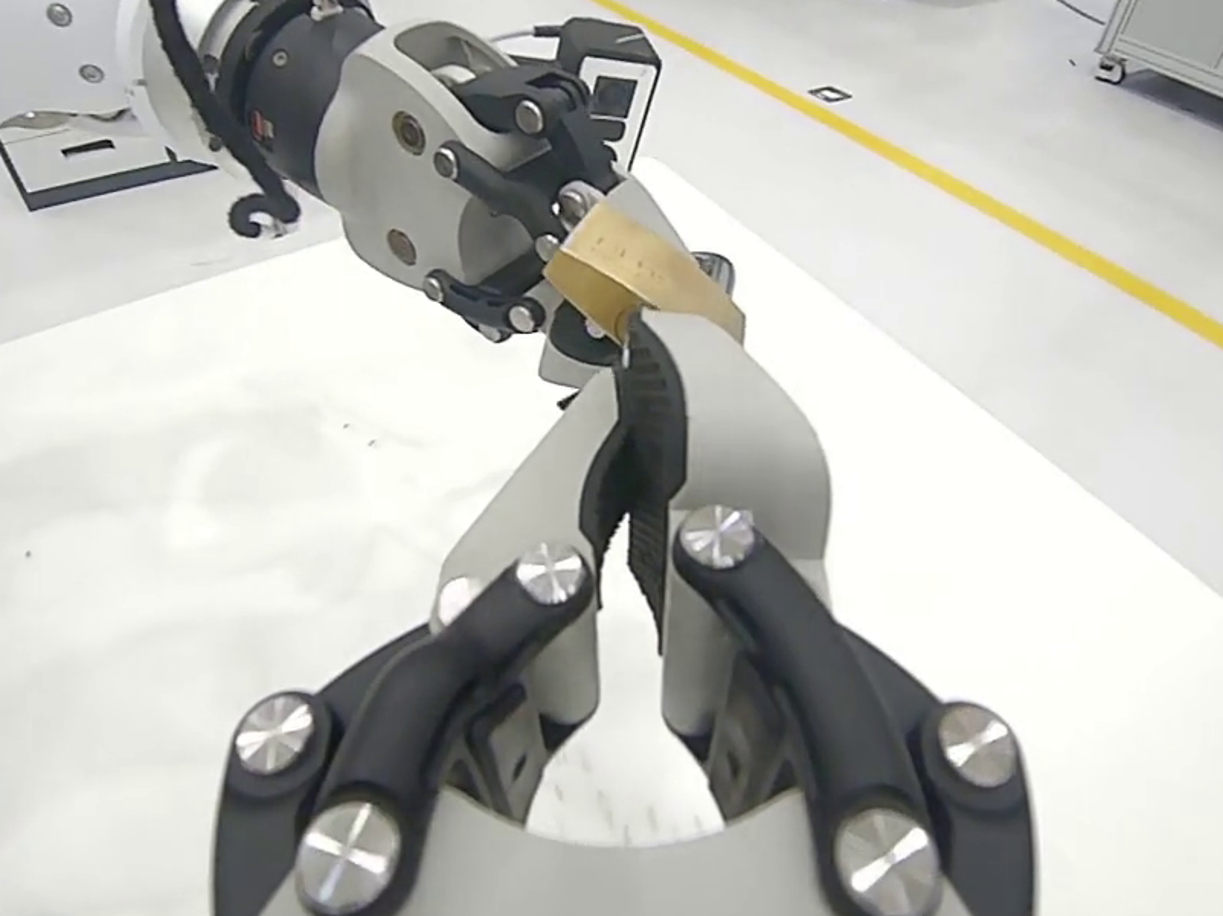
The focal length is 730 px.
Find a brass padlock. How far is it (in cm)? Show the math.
Position in the image: (644, 267)
Endpoints: (613, 340), (686, 250)
Apparent size = sqrt((686 - 613)^2 + (340 - 250)^2) = 116 px
Real size ≈ 3.0 cm
Depth = focal length * real size / apparent size = 730 * 3.0 / 116 = 18.9 cm
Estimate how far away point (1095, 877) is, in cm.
27.2
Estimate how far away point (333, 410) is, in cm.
46.4
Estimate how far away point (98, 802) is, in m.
0.296
